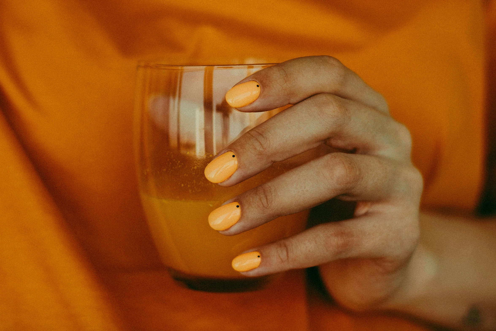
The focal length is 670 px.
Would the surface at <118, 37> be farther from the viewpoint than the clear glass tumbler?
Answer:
yes
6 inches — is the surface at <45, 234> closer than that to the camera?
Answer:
no
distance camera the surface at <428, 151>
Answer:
14.6 inches
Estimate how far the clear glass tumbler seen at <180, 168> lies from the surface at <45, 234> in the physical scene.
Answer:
2.6 inches
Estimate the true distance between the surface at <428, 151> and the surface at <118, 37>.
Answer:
7.0 inches
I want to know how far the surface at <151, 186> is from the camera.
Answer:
11.2 inches
